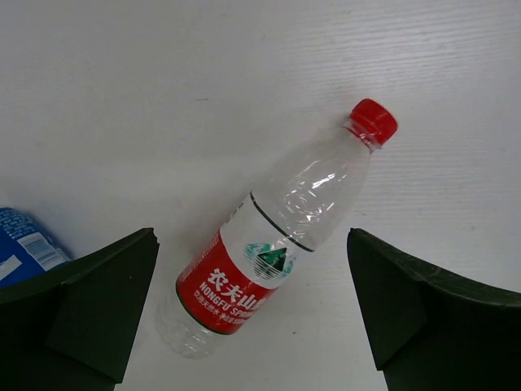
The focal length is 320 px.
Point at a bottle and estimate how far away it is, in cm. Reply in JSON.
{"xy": [291, 211], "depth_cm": 20.8}
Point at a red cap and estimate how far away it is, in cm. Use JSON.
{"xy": [377, 121], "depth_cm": 20.3}
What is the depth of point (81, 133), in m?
0.267
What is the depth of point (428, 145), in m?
0.242
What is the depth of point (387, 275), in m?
0.103
